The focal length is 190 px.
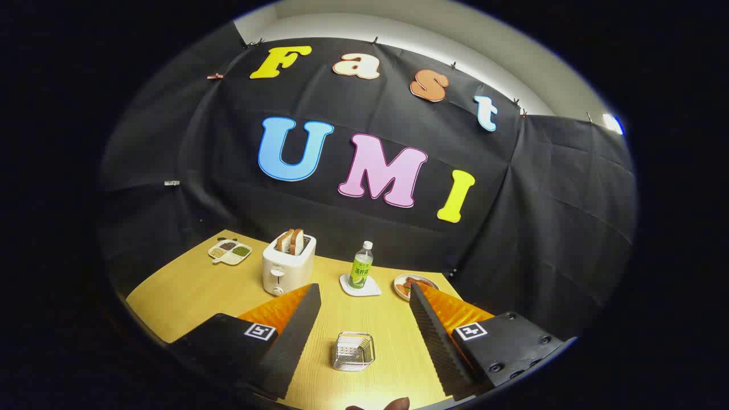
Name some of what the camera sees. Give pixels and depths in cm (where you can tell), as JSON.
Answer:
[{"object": "wire cutlery holder", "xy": [353, 351]}, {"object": "small plate", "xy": [401, 290], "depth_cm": 65.9}, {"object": "yellow wooden table", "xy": [182, 290]}, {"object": "white toaster", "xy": [288, 266], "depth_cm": 44.5}, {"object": "person", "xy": [393, 404]}, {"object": "green-labelled bottle", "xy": [361, 266], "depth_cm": 60.2}]

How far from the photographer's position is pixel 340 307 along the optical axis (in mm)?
514

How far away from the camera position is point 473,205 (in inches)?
36.88

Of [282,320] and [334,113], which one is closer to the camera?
[282,320]

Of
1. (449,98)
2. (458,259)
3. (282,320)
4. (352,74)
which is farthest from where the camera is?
(458,259)

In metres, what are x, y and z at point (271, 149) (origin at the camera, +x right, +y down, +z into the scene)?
(-0.453, -0.335, 0.734)

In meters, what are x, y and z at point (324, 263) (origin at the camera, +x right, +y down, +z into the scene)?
(-0.201, 0.261, 0.792)

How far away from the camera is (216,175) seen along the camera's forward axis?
0.715 m

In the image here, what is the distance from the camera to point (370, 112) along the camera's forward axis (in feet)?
2.465

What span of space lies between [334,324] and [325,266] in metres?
0.370

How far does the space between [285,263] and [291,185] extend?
477 millimetres

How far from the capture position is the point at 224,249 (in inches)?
23.50

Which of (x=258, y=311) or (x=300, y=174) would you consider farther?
(x=300, y=174)

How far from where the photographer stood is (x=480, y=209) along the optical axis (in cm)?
95.0

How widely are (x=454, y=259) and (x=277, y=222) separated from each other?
3.357 ft

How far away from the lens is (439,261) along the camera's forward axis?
3.293 ft

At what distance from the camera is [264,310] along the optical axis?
8.8cm

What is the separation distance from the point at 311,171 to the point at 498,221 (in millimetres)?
1081
